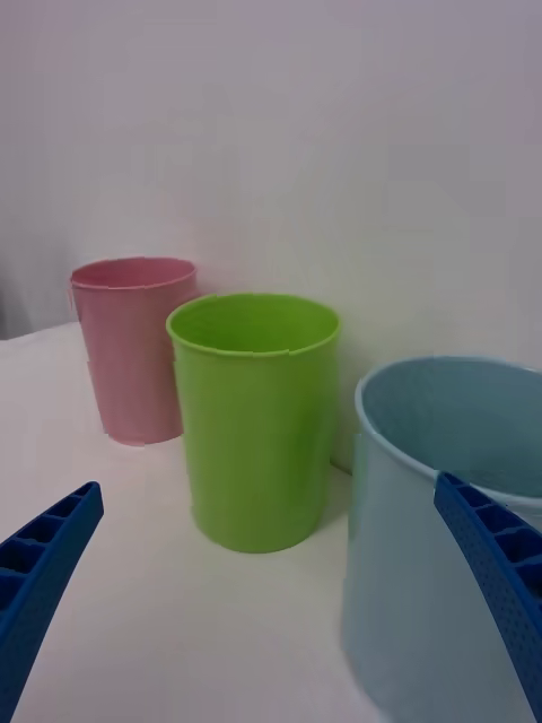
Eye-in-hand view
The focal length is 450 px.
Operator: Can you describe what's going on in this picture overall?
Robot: Three round, open-topped bins stand in a row on a white surface beside a pale wall: a pink one on the left, a lime green one in the middle and a light blue one on the right. Two dark blue gripper fingers reach in from the left and right edges, spread apart with nothing between them.
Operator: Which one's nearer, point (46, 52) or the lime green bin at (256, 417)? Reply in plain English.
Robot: The nearer one is the lime green bin at (256, 417).
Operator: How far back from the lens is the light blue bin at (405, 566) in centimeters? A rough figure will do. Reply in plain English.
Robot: Depth: 25cm.
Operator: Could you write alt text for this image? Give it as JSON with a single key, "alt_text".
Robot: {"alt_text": "Pink, lime green and light blue bins lined up on a white surface by a pale wall, with open dark blue gripper fingers in the foreground."}
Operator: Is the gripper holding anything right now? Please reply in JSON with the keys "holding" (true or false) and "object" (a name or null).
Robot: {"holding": false, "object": null}
